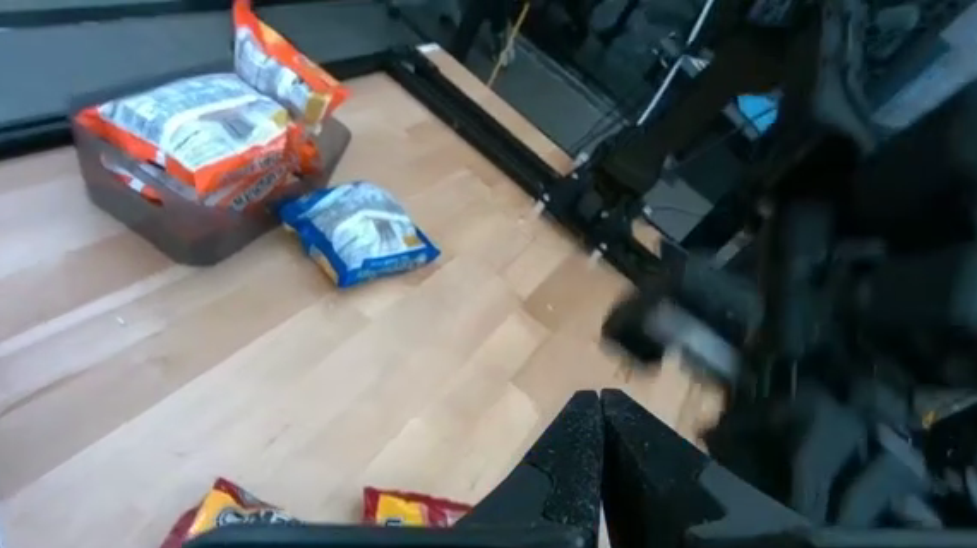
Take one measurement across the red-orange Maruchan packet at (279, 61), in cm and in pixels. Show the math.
True size ≈ 5.1 cm
Opposite edges: (256, 88), (294, 46)
Size in pixels = √((294 - 256)² + (88 - 46)²) = 57 px
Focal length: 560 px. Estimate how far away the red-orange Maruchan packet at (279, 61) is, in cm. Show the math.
Distance from the camera = focal length × true size / size in pixels = 560 × 5.1 / 57 = 50.1 cm
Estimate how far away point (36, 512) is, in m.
0.322
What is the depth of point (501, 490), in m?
0.066
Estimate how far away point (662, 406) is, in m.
0.684
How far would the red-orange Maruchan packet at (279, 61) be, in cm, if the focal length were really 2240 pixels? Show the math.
Distance from the camera = focal length × true size / size in pixels = 2240 × 5.1 / 57 = 200.4 cm
